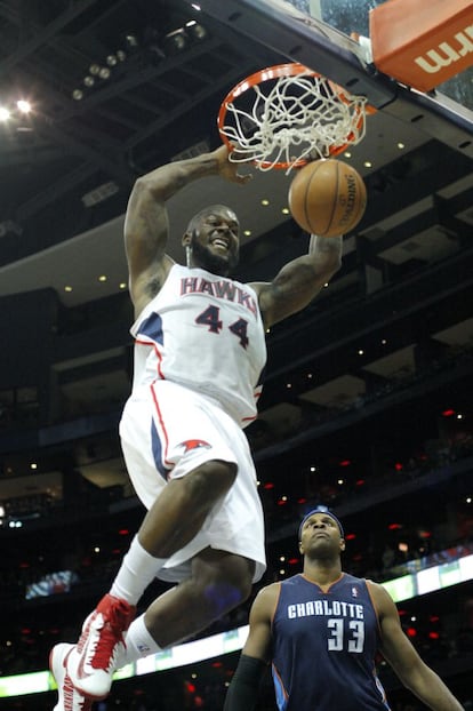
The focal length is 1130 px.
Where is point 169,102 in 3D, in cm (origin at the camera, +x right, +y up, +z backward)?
(-154, 584, -2603)

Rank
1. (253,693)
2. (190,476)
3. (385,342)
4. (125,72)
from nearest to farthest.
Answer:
1. (190,476)
2. (253,693)
3. (125,72)
4. (385,342)

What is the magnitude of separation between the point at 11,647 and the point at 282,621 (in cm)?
2530

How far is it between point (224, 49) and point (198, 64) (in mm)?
994

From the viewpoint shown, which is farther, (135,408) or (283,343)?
(283,343)

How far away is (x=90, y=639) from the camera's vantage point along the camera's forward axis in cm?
380

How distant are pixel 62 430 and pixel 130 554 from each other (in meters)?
27.9

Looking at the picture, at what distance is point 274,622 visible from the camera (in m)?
4.89

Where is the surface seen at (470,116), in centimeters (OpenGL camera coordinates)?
(120, 123, -581)

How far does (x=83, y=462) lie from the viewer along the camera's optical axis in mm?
33062

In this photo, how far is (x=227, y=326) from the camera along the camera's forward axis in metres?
4.47

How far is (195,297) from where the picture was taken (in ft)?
14.8

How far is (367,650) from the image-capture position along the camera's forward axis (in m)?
4.79

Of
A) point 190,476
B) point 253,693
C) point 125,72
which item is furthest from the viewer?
point 125,72

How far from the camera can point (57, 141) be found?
2612cm

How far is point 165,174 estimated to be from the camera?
472 centimetres

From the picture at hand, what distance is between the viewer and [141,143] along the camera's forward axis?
27.7 m

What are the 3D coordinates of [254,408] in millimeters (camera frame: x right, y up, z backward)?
(71, -212, -4504)

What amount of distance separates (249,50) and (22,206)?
10.4m

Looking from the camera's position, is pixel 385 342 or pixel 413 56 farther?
pixel 385 342

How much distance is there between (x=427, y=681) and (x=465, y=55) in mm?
2852

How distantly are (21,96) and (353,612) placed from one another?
21.3m
